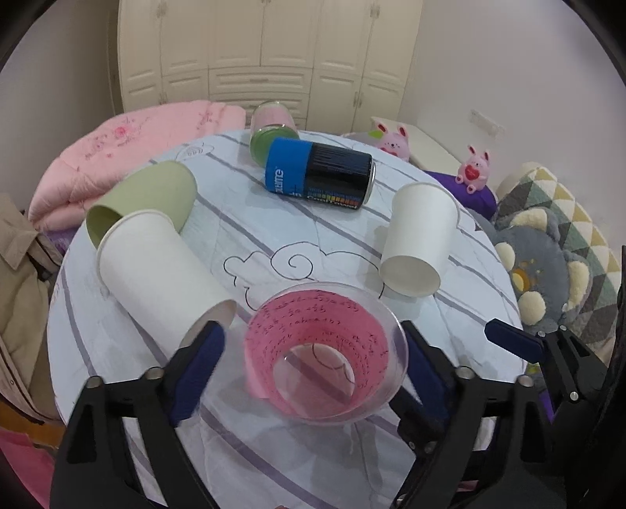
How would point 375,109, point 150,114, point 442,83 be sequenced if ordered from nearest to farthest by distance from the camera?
1. point 150,114
2. point 442,83
3. point 375,109

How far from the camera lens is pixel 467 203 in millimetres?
658

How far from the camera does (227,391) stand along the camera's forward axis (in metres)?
0.128

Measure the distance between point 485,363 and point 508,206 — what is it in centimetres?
80.1

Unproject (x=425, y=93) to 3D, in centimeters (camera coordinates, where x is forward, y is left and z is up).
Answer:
(131.3, -86.3, 120.5)

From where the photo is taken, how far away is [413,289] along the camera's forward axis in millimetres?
183

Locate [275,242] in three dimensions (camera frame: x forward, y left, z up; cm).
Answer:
(21.8, 3.0, 1.4)

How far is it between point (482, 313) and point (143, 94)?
227.9 centimetres

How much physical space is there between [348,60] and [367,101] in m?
0.397

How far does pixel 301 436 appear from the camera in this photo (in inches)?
4.53

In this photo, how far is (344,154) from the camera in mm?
229

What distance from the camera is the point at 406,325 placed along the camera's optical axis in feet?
0.328

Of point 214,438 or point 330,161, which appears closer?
point 214,438

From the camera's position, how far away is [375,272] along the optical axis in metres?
0.208

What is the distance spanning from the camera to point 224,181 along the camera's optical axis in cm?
27.3

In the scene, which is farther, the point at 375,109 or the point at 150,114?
the point at 375,109

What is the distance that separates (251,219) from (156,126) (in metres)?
1.019
